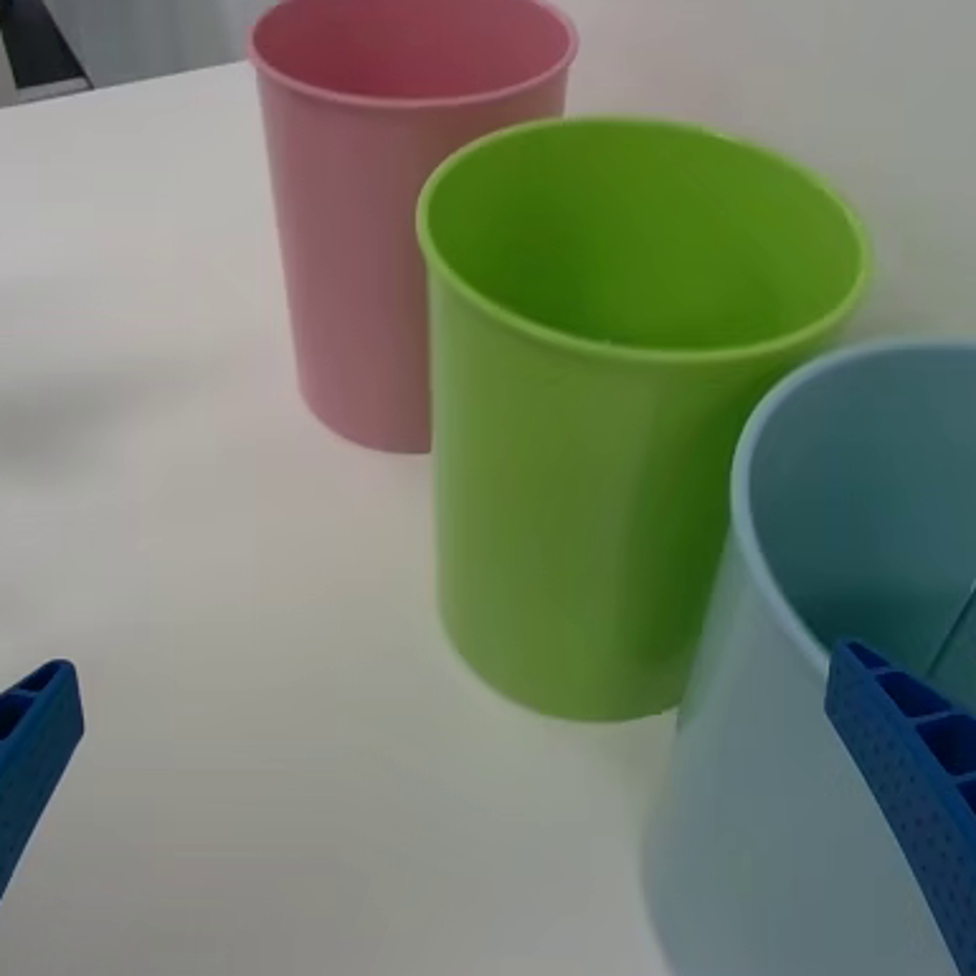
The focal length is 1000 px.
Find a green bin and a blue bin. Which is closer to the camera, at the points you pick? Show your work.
Green bin: pixel (624, 417), depth ~ 33.4 cm
Blue bin: pixel (802, 822), depth ~ 26.9 cm
Comparison: 26.9 < 33.4
Closer to the camera: blue bin
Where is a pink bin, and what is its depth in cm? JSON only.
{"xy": [396, 201], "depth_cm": 46.2}
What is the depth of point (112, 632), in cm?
49.7
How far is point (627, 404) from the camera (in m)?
0.329
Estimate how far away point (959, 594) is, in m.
0.371
